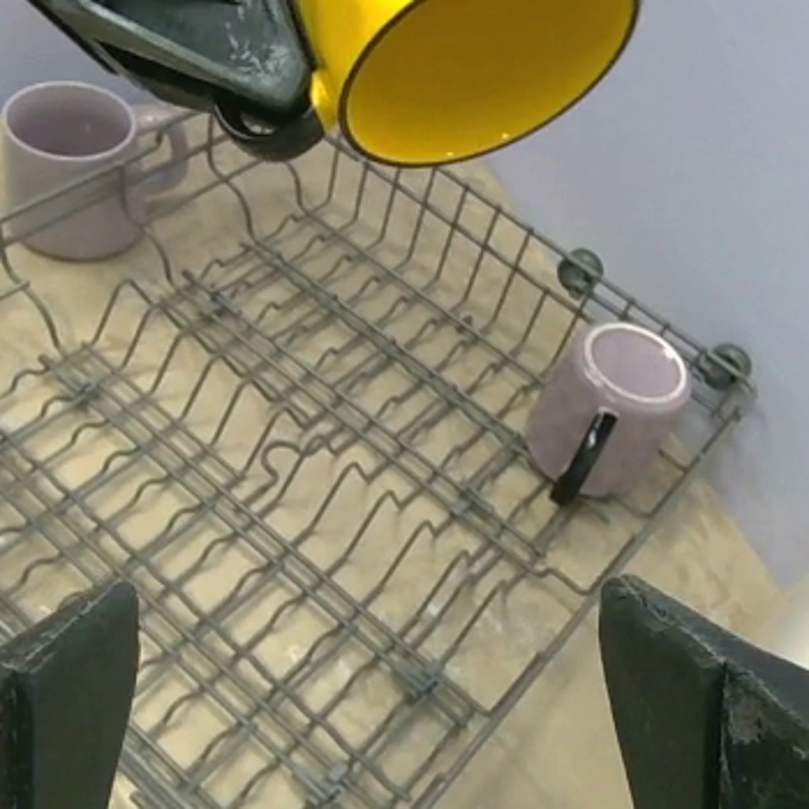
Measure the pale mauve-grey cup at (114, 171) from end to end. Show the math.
Physical size ≈ 13.2 cm
Opposite edges: (5, 171), (186, 171)
Size in the image = 186 - 5 = 181 px
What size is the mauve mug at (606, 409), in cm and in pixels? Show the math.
Physical size ≈ 12.8 cm
Opposite edges: (555, 499), (650, 333)
Size in the image = √((650 - 555)² + (499 - 333)²) = 191 px
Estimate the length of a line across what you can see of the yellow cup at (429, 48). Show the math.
Physical size ≈ 9.1 cm
Opposite edges: (310, 48), (622, 48)
Size in the image = 622 - 310 = 312 px
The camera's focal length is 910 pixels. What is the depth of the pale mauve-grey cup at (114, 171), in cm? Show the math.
Distance from the camera = focal length × physical size / size in the image = 910 × 13.2 / 181 = 66.4 cm
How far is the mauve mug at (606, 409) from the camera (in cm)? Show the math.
Distance from the camera = focal length × physical size / size in the image = 910 × 12.8 / 191 = 61.0 cm
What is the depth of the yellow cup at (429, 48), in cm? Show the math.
Distance from the camera = focal length × physical size / size in the image = 910 × 9.1 / 312 = 26.5 cm
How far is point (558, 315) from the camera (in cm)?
72.9
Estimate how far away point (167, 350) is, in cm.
63.4
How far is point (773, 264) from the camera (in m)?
0.575
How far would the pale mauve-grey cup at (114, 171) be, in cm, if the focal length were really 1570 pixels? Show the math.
Distance from the camera = focal length × physical size / size in the image = 1570 × 13.2 / 181 = 114.5 cm
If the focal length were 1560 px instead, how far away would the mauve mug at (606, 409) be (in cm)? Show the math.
Distance from the camera = focal length × physical size / size in the image = 1560 × 12.8 / 191 = 104.5 cm
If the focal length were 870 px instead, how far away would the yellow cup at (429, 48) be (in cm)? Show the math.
Distance from the camera = focal length × physical size / size in the image = 870 × 9.1 / 312 = 25.4 cm
